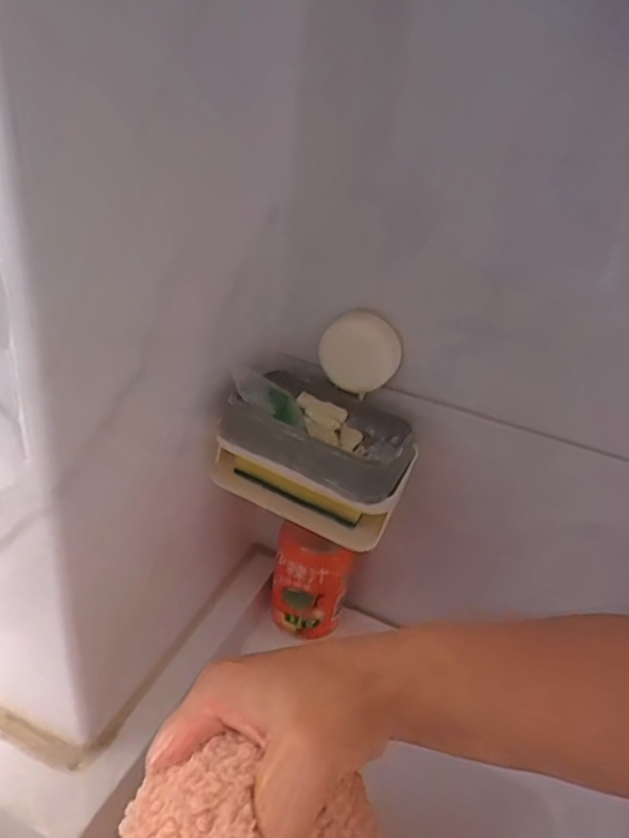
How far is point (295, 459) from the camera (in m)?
0.419
